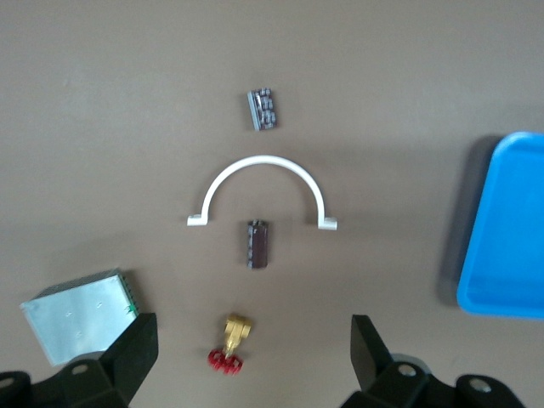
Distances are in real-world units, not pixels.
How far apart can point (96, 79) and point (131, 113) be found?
5.6 cm

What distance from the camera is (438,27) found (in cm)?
41.8

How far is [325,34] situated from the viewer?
16.15 inches

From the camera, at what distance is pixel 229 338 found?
46.8 cm

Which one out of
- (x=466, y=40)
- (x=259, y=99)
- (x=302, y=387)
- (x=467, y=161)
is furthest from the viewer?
(x=302, y=387)

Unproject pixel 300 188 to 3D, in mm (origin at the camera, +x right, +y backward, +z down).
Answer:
(35, -452, -26)

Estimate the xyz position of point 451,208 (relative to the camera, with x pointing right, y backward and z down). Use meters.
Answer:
(0.256, -0.474, 0.002)

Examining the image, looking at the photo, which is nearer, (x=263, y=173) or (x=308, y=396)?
(x=263, y=173)

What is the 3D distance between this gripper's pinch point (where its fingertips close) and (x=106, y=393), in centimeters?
8.6

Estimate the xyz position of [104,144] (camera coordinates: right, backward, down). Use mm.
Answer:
(-218, -420, -80)

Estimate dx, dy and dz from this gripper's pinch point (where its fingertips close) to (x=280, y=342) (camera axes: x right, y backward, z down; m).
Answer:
(0.020, -0.339, 0.145)

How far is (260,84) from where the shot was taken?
41.8cm

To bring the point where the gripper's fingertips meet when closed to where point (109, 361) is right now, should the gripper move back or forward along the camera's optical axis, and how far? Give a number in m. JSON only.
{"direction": "back", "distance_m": 0.050}

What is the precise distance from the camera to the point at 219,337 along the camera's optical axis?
49.4 cm

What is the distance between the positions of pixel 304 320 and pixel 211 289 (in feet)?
0.49

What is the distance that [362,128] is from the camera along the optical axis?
0.44 metres

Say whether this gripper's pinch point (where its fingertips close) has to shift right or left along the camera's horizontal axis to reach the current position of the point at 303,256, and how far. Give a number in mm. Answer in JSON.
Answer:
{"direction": "right", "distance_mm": 51}

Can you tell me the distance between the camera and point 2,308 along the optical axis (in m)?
0.46

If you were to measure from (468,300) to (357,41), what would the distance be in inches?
15.59

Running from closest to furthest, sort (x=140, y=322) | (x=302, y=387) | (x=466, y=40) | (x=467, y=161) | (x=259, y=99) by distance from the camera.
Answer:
(x=140, y=322) → (x=259, y=99) → (x=466, y=40) → (x=467, y=161) → (x=302, y=387)

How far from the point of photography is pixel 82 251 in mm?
449

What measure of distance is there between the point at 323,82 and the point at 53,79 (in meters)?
0.33

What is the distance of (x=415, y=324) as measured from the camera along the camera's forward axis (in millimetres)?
513

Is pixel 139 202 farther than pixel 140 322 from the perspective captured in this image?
Yes

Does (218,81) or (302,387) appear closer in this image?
(218,81)

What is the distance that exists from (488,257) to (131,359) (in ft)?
1.74

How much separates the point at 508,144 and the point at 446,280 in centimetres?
21.2
